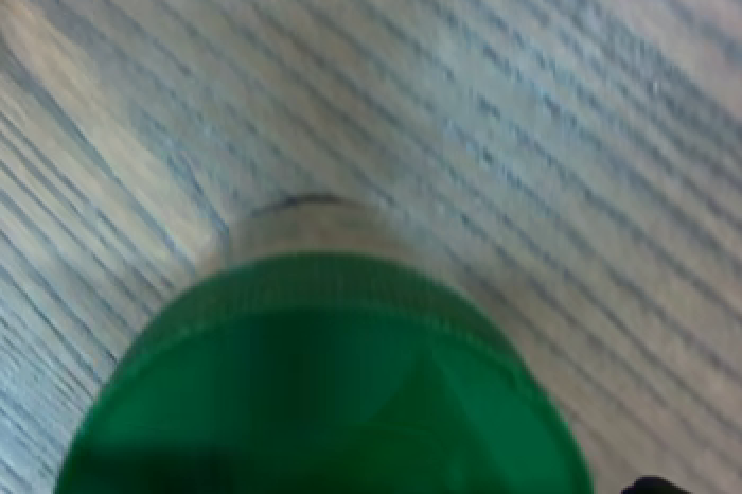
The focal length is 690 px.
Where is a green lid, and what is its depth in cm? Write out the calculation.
Location: (323, 486)
Edge pixels: (72, 449), (574, 446)
Size in pixels = √((574 − 72)² + (449 − 446)²) = 502 px
Actual size ≈ 5.8 cm
Depth = focal length × actual size ÷ size in pixels = 690 × 5.8 ÷ 502 = 8.0 cm
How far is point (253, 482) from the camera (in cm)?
7.8
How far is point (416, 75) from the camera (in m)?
0.151
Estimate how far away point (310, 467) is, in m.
0.077
